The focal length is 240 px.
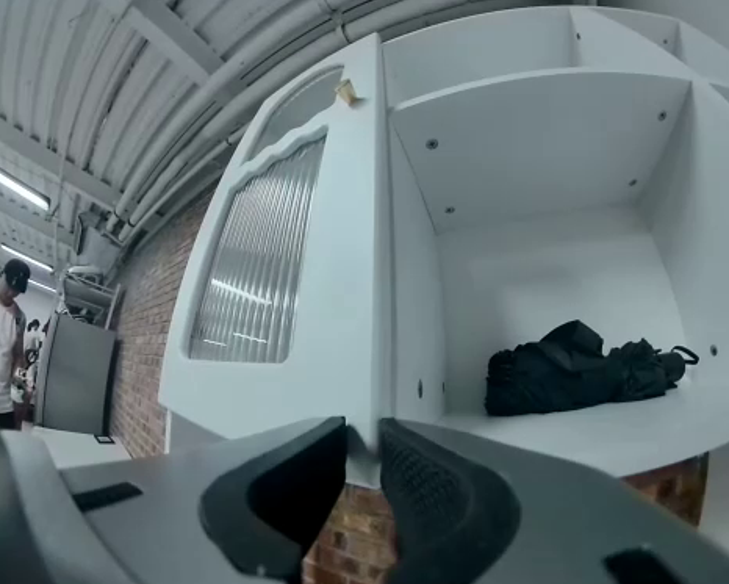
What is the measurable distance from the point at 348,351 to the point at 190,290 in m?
0.245

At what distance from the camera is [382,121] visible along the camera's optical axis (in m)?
0.187

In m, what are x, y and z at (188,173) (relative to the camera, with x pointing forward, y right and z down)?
(1.269, -1.155, -0.800)

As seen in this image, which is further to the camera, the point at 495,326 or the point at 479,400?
the point at 495,326

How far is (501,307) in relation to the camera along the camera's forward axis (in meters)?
0.324

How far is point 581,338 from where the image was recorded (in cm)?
19.8

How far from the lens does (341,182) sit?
0.543 ft

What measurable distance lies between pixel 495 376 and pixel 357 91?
1.183 ft

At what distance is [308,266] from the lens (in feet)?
0.502

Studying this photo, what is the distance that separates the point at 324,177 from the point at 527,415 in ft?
1.048

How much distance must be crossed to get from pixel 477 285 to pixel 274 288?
0.298 metres

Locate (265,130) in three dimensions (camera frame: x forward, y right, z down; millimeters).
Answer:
(378, -183, -302)

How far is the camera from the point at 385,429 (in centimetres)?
9.6

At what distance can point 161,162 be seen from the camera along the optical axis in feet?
4.003

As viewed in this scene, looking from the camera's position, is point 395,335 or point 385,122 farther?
point 385,122

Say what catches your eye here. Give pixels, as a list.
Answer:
- crumpled black bag (584, 365)

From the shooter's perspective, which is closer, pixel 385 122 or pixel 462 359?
pixel 385 122

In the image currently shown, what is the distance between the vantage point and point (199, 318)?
0.778 ft
